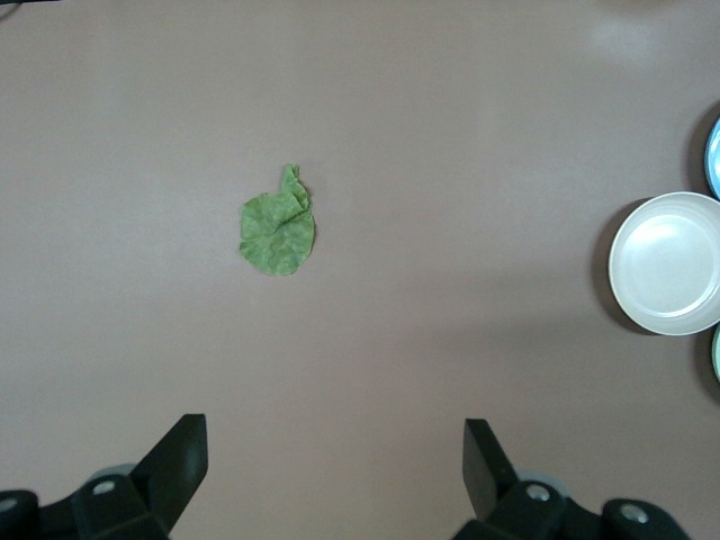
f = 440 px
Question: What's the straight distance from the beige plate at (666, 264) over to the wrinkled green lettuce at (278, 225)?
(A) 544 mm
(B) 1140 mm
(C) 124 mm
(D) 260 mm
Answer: A

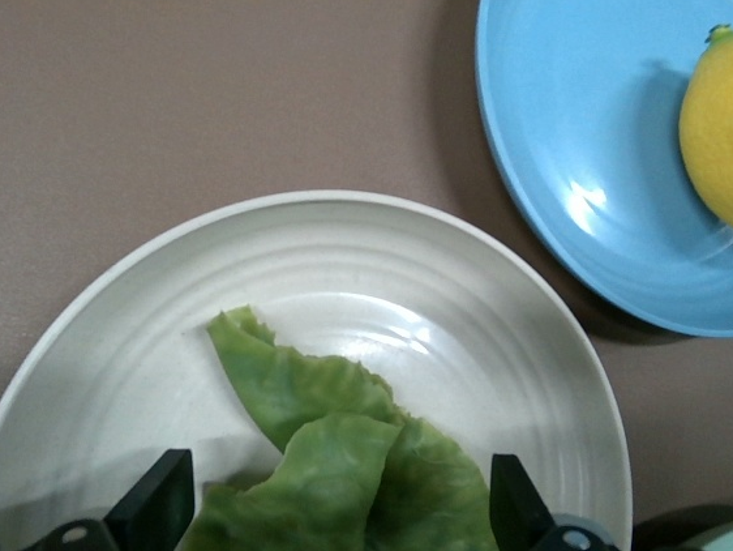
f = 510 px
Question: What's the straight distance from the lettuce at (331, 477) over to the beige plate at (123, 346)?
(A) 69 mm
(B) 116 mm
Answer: A

